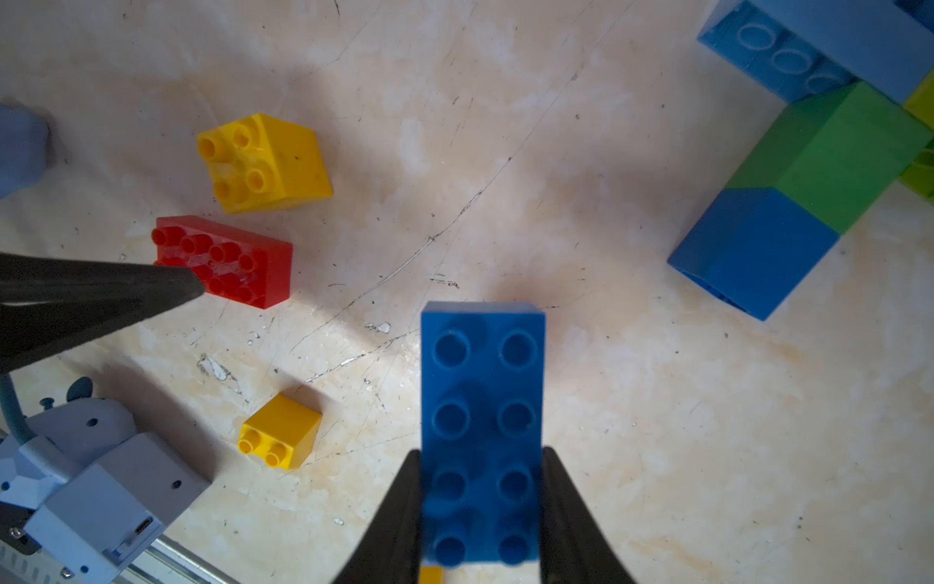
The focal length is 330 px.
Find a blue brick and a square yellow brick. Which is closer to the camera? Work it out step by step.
Blue brick: at (481, 339), depth ≈ 8.1 cm
Square yellow brick: at (260, 155), depth ≈ 13.4 cm
Comparison: 8.1 < 13.4
Closer: blue brick
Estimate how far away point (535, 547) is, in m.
0.084
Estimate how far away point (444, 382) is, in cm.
8.2
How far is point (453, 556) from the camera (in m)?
0.083
